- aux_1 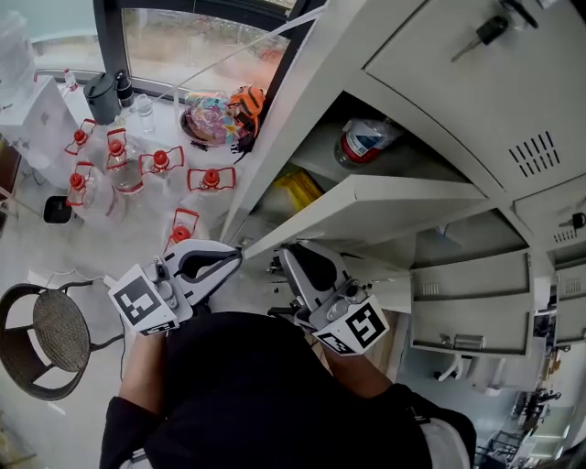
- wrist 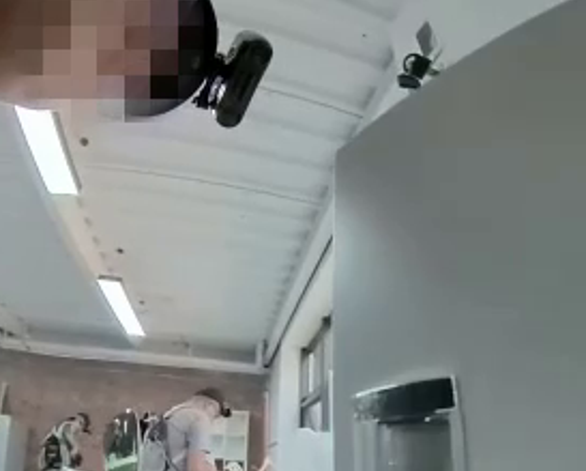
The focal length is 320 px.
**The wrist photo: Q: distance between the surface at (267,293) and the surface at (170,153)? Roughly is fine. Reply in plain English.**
Around 182 cm, point to point.

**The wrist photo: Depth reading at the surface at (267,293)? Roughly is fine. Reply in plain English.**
It's 352 cm away.

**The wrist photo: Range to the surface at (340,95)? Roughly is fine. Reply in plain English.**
Maybe 182 cm.

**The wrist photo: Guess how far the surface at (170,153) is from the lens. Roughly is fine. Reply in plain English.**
Looks like 219 cm.

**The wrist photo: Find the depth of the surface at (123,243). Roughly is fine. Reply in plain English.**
Approximately 293 cm.

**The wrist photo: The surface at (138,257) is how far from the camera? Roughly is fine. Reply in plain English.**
It's 308 cm away.

